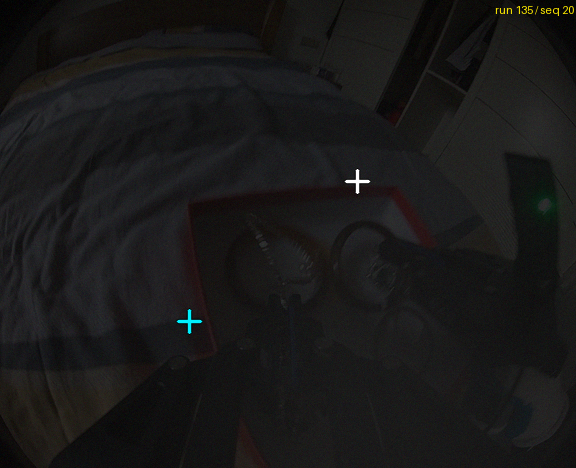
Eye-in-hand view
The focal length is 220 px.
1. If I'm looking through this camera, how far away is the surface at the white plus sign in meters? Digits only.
0.255
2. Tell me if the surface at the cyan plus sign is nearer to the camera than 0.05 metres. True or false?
false
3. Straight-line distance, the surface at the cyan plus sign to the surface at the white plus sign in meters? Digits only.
0.235
